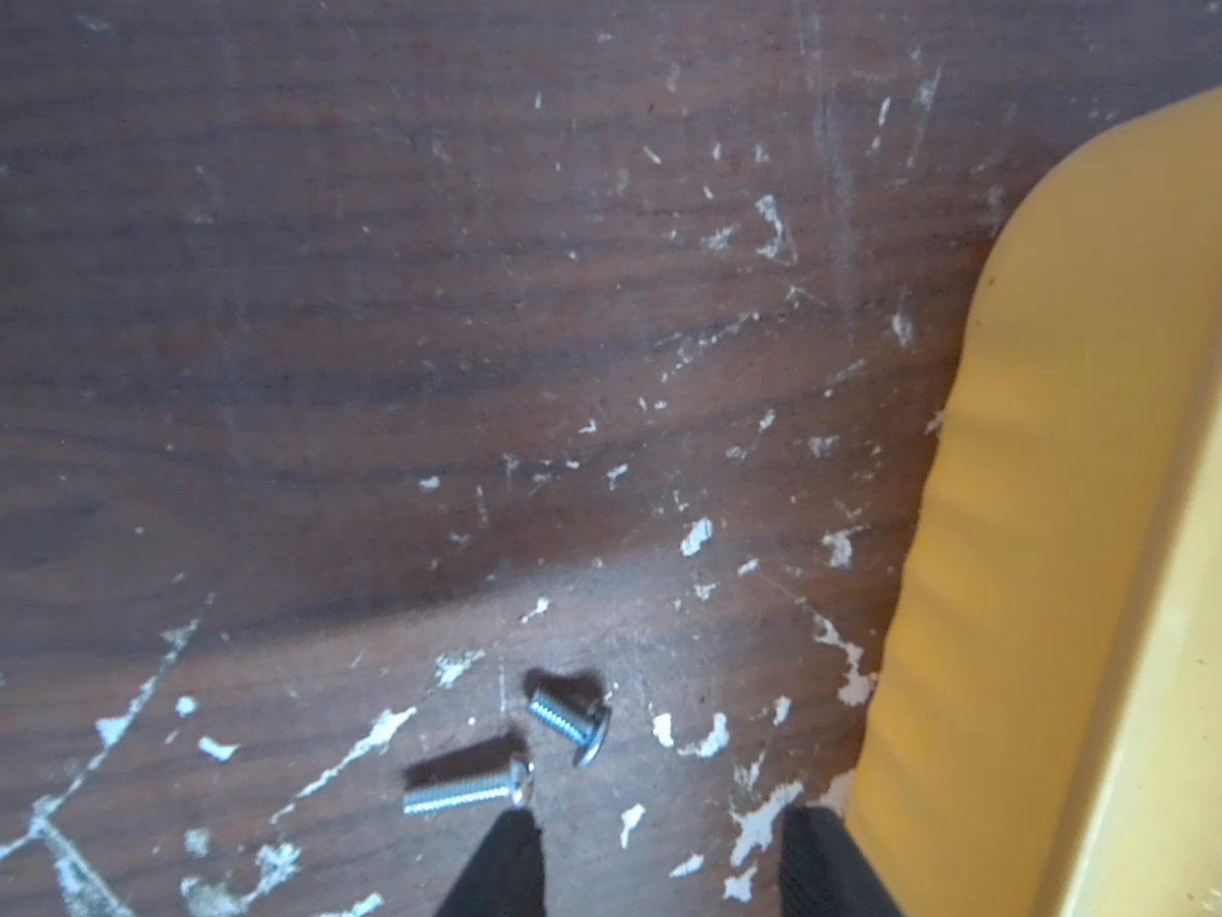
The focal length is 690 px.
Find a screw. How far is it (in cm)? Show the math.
Location: (507, 784)
Opposite edges: (407, 789), (531, 780)
Size in pixels = sqrt((531 - 407)^2 + (789 - 780)^2) = 124 px
Physical size ≈ 2.3 cm
Depth = focal length * physical size / size in pixels = 690 * 2.3 / 124 = 12.8 cm
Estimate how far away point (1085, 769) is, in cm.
8.6
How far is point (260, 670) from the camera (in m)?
0.120
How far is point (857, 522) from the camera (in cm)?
14.3
